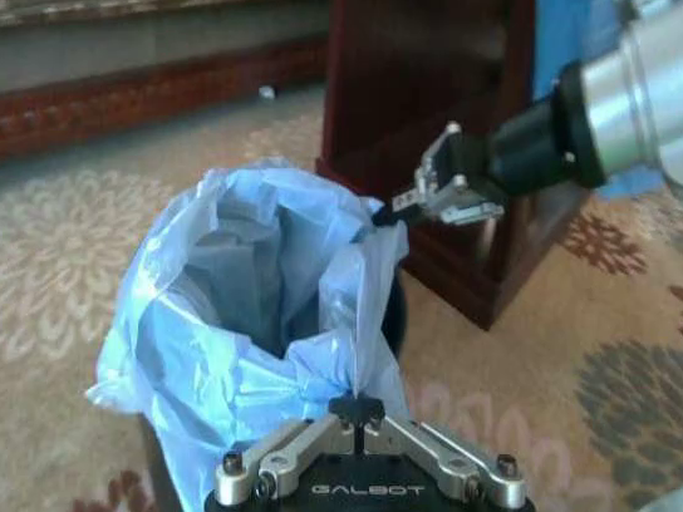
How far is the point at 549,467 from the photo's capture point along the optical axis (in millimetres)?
556

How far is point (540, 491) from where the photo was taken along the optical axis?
0.531 meters

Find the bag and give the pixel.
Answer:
(254,305)

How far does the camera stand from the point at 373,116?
93.6 cm

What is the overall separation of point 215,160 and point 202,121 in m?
0.178

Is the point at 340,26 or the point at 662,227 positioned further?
the point at 662,227

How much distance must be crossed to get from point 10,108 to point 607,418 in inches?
42.62

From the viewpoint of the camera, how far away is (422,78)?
104.8cm

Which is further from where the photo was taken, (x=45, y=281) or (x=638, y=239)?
(x=638, y=239)

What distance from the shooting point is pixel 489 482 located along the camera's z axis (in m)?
0.121

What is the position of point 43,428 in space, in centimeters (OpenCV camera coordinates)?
(-37.4, 16.2, 49.6)

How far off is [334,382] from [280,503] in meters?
0.100

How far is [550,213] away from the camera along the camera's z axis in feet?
2.727

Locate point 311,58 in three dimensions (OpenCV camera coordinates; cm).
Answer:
(-9.0, -44.6, 124.1)

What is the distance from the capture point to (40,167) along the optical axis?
0.882 meters

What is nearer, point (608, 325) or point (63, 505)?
point (63, 505)

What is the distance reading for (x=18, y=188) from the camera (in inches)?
32.37

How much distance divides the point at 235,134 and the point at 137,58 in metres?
0.287
